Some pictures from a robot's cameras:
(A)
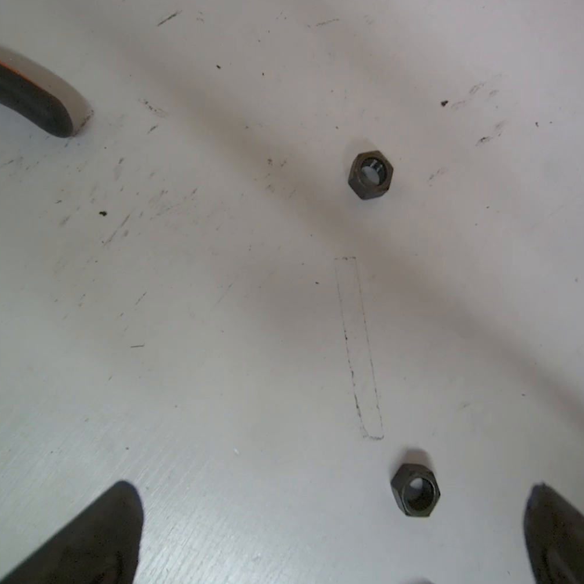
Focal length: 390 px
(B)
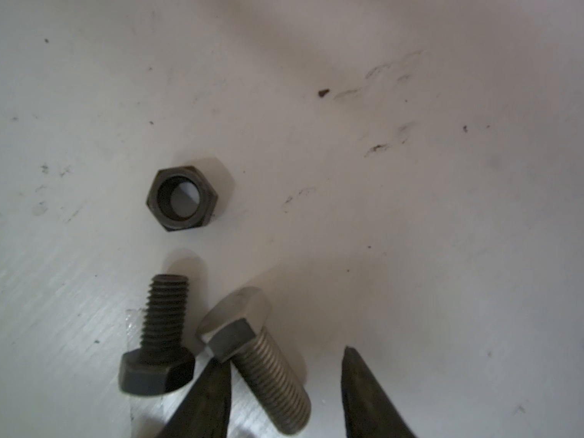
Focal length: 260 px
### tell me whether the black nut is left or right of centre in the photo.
left

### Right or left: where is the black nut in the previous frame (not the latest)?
right

